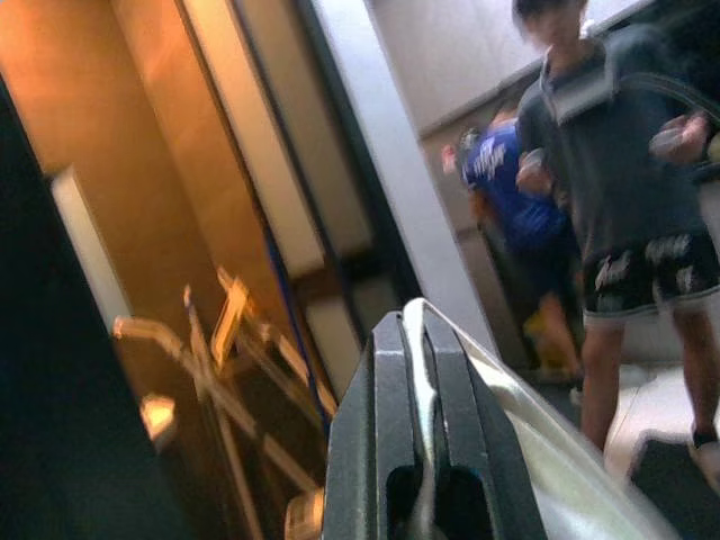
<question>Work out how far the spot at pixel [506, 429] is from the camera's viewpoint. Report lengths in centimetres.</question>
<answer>Close to 7.3 centimetres.</answer>
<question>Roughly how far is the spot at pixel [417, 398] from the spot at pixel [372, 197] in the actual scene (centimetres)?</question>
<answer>They're about 92.0 centimetres apart.</answer>
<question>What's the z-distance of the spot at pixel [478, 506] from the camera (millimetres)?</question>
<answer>65 millimetres or so.</answer>
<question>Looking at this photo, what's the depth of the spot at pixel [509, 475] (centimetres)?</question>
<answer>I'd estimate 6.7 centimetres.</answer>
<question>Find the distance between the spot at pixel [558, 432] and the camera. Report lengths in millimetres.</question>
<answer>Looks like 90 millimetres.</answer>
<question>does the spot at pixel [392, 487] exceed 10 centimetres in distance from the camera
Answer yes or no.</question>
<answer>no</answer>
